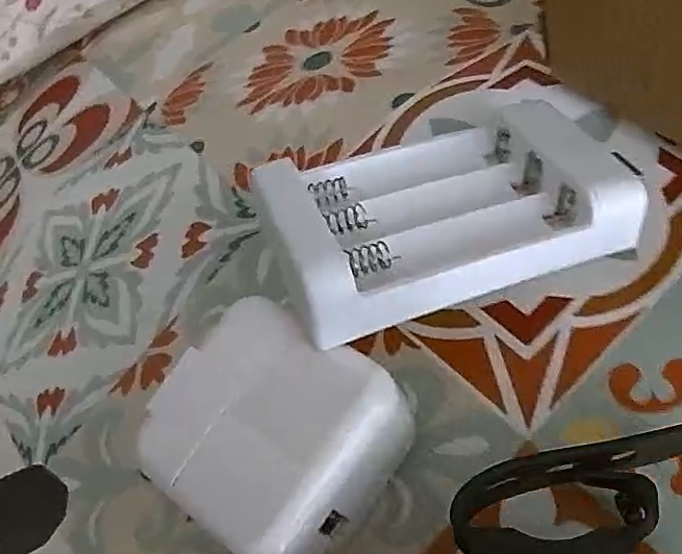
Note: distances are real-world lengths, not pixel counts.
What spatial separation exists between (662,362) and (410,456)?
0.06m

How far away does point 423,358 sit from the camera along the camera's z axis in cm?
14.3

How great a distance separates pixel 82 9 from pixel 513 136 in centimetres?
21.9

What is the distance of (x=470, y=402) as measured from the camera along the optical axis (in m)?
0.14

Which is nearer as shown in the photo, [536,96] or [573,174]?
[573,174]

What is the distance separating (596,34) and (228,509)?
0.13 m

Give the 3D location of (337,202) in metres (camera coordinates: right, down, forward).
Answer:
(-0.001, -0.016, 0.137)

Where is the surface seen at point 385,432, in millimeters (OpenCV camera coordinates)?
(8, 28, 114)

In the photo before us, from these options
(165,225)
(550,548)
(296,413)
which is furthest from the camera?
(165,225)

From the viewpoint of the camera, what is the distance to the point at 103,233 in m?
0.20

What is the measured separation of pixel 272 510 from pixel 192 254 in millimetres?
96

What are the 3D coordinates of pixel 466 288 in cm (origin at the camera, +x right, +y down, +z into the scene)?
(2.4, 0.2, 12.3)

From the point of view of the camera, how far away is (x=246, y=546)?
0.11m

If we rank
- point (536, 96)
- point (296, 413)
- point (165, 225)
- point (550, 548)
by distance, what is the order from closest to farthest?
point (550, 548), point (296, 413), point (536, 96), point (165, 225)

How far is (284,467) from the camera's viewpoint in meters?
0.11

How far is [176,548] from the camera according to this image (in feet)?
0.46

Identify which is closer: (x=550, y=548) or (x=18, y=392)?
(x=550, y=548)

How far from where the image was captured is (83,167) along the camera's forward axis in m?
0.23

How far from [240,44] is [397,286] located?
16.0 centimetres

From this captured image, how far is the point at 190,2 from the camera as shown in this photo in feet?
0.89

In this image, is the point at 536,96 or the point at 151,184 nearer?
the point at 536,96

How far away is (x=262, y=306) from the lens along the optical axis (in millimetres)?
131

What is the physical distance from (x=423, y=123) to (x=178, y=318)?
0.09 m
